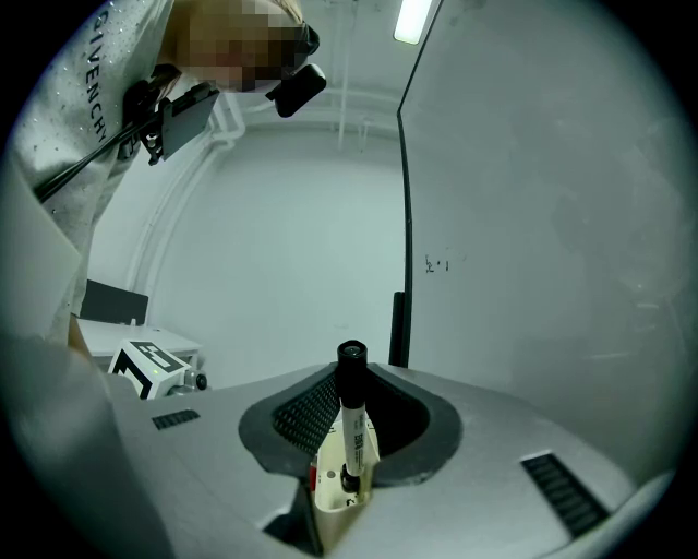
Estimate the camera's range to point column 472, row 195. Use centimetres. Round it.
Answer:
12 cm, roughly.
So how far away from us is the black cap located at column 349, row 355 in this picture (centimetres)? Round it.
Answer:
The depth is 9 cm.
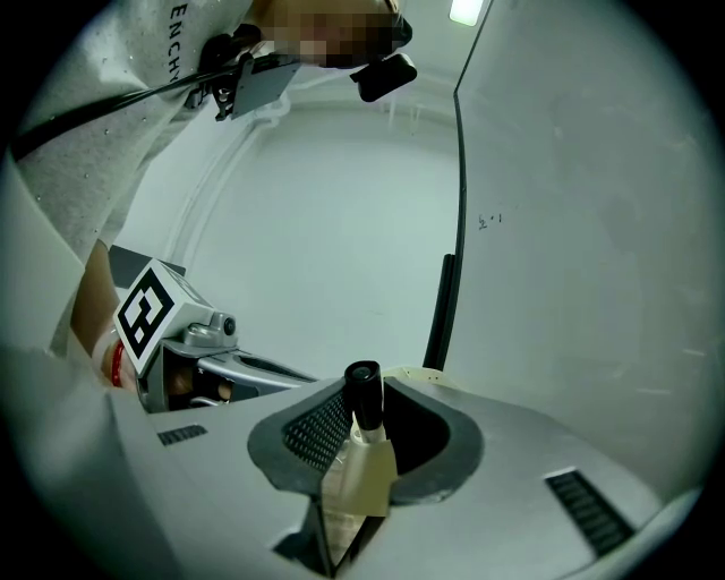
Estimate the camera's range to the whiteboard marker located at column 363, row 400. Use centimetres. Round it.
Answer:
9 cm, roughly.
So how far away from us is point column 385, row 320 in this picture (centimetres)? Round it.
Answer:
The depth is 133 cm.
